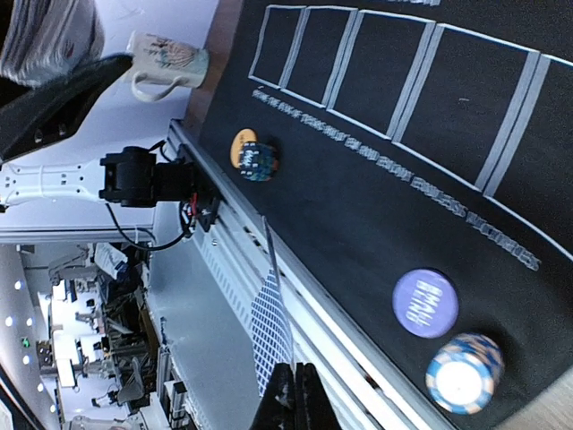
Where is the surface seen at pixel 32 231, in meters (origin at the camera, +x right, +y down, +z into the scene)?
(-0.607, 0.045, 0.535)

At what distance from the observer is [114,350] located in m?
2.70

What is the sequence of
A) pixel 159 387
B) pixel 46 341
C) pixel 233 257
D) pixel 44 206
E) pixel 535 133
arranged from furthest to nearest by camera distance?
pixel 46 341
pixel 159 387
pixel 44 206
pixel 233 257
pixel 535 133

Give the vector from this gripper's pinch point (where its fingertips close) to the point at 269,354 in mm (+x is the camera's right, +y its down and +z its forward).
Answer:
(-10, 2, 21)

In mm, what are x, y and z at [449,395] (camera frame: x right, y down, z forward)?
(91, 105, 136)

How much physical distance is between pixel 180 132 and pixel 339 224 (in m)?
0.45

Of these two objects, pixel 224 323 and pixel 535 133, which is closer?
pixel 535 133

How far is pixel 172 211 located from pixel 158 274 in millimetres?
206

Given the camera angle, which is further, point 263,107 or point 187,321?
point 187,321

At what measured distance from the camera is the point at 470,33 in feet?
0.49

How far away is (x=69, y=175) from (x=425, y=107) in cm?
44.4

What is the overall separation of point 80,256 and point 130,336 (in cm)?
248.0

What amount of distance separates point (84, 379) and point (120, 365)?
0.56 metres

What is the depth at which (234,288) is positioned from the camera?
389mm

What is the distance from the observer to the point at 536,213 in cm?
12.9

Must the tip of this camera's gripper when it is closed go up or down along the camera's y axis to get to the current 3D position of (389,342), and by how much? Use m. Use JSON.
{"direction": "down", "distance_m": 0.043}

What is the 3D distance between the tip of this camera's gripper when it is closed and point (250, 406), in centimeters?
35.9

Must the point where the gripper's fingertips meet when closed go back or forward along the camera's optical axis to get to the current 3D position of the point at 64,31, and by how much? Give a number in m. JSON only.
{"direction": "back", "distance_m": 0.027}

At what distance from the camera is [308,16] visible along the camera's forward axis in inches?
10.54

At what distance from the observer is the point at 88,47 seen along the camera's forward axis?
3.70 inches

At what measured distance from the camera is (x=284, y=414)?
0.06 meters

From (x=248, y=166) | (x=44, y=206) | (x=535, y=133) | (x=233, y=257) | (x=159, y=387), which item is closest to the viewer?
(x=535, y=133)

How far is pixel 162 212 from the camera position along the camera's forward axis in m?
0.65

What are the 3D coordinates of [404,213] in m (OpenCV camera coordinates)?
(0.078, 0.001, 0.200)

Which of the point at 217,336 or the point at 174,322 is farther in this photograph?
the point at 174,322

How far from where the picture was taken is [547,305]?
0.396ft

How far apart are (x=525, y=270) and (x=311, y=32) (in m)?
0.27
